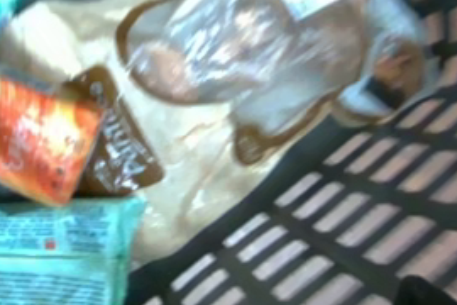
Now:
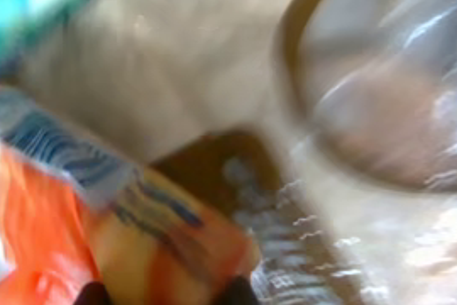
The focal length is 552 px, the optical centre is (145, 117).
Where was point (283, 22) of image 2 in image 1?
[121, 24]
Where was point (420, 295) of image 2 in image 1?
[176, 152]
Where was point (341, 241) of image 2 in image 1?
[140, 124]
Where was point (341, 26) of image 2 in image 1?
[147, 28]
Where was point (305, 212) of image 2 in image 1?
[126, 108]
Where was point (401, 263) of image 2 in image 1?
[167, 135]
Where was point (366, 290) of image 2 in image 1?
[151, 148]
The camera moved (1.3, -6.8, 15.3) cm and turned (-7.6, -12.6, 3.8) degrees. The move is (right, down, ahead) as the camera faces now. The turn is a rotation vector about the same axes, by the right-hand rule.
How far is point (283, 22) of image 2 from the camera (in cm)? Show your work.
Same point in image 1: (121, 24)
Lens distortion: small
Without the rotation = (121, 24) rotated by (7.6, 12.6, -3.8) degrees = (236, -58)
Shift in y = -58 − 22 = -80 px
Pixels from centre = -58 − 117 = -175 px
Depth = (focal length × move down − pixels from centre × move ahead) ÷ shift = (552 × (-6.8) − (-175) × 15.3) ÷ (-80) = (-3753.6 − (-2677.5)) ÷ (-80) = -1076.1 ÷ (-80) = 13.5 cm
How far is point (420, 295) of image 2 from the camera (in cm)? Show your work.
Same point in image 1: (176, 152)
Lens distortion: small
Without the rotation = (176, 152) rotated by (7.6, 12.6, -3.8) degrees = (301, 72)
Shift in y = 72 − 295 = -223 px
Pixels from centre = 72 − 117 = -45 px
Depth = (focal length × move down − pixels from centre × move ahead) ÷ shift = (552 × (-6.8) − (-45) × 15.3) ÷ (-223) = (-3753.6 − (-688.5)) ÷ (-223) = -3065.1 ÷ (-223) = 13.7 cm
